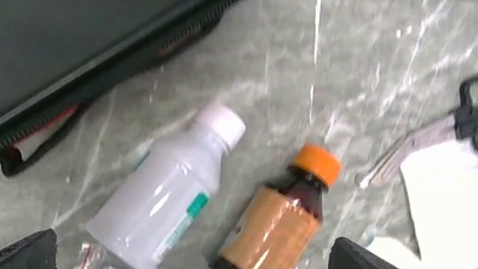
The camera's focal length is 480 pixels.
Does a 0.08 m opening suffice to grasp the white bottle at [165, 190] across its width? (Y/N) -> Y
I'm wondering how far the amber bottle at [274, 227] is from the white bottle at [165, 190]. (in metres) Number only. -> 0.069
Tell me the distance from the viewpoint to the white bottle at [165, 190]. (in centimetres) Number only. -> 24.6
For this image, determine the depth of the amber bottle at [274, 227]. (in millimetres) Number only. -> 274
